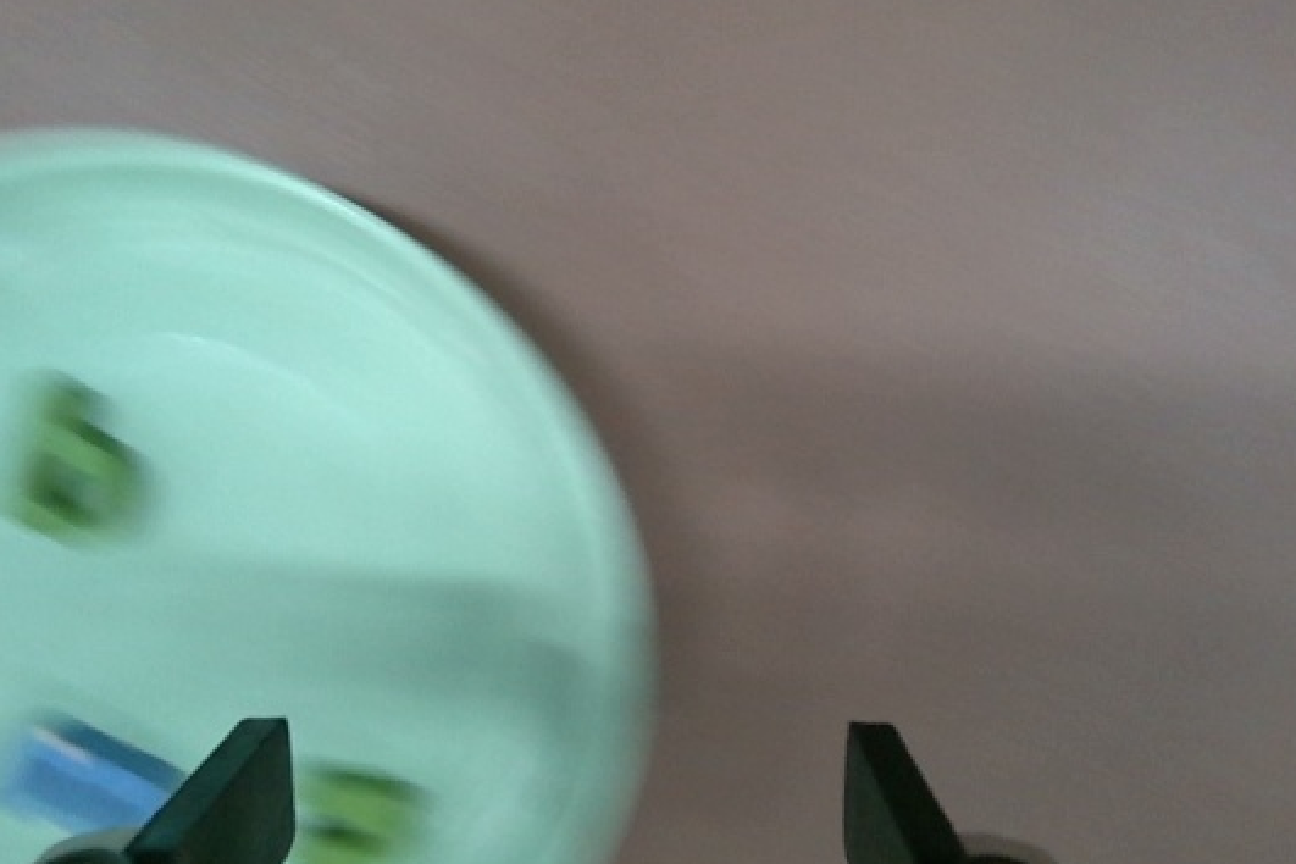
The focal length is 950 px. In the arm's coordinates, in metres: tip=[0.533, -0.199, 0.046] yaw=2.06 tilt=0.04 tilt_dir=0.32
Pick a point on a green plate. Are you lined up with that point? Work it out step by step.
Green plate: pixel (198, 457)
Where the gripper would land: (580, 688)
Gap right in the image ≈ -0.083 m
Gap up in the image ≈ 0.049 m
Image right, in the arm's axes = (cos(yaw), sin(yaw)) = (cos(2.06), sin(2.06)) = (-0.470, 0.883)
Image up, in the arm's axes = (-sin(yaw), cos(yaw)) = (-0.883, -0.470)
Move = gap right × image right + gap up × image up = -0.083 × (-0.470, 0.883) + 0.049 × (-0.883, -0.470) = (-0.004, -0.096) m
Goal = tip + move = (0.533, -0.199) + (-0.004, -0.096) = (0.529, -0.295) m
Distance to move = √((-0.004)² + (-0.096)²) = 0.096 m
Lined up (within 0.02 m)? 0.096 ≥ 0.02, so no
